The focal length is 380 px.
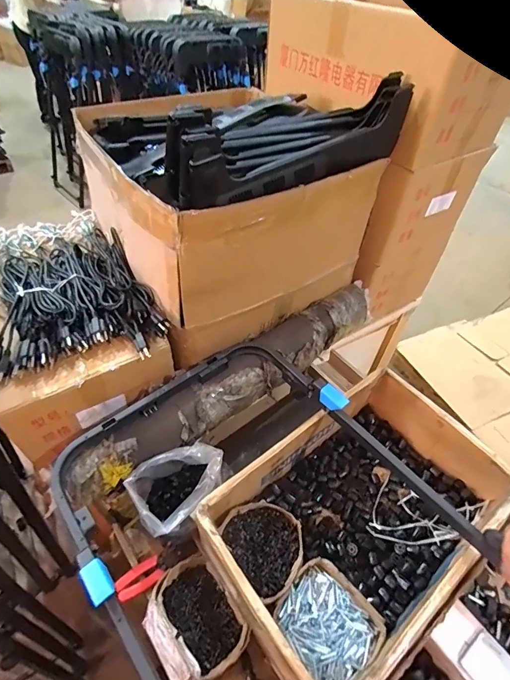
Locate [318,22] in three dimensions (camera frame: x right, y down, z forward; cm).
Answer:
(14.2, -71.1, 83.8)

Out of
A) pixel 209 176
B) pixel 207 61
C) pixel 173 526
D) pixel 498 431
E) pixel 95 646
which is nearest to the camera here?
pixel 209 176

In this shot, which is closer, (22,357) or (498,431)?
(22,357)

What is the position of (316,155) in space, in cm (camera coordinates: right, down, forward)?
(11.4, -34.1, 69.1)

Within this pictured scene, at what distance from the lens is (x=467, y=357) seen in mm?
1861

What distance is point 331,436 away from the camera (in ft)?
3.010

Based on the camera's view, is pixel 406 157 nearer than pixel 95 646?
Yes

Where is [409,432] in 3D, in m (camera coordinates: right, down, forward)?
(0.373, 0.224, 0.912)

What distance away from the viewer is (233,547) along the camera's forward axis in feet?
2.331

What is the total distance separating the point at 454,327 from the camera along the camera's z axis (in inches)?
82.95

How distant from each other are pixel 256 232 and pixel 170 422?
41.1 cm

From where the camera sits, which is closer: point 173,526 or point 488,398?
point 173,526

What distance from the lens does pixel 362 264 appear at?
3.378 ft

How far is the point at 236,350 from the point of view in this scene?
0.840 meters

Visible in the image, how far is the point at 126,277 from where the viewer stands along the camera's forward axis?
32.64 inches

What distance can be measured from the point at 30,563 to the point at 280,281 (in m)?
1.393

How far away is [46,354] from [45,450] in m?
0.217

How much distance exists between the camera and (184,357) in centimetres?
84.5

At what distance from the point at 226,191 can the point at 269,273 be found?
224 mm

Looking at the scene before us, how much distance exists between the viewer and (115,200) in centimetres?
79.1

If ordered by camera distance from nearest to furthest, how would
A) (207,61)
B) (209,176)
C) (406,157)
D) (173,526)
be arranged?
(209,176) → (173,526) → (406,157) → (207,61)

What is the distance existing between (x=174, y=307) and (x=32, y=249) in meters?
0.528

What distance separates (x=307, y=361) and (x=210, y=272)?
34.5 cm
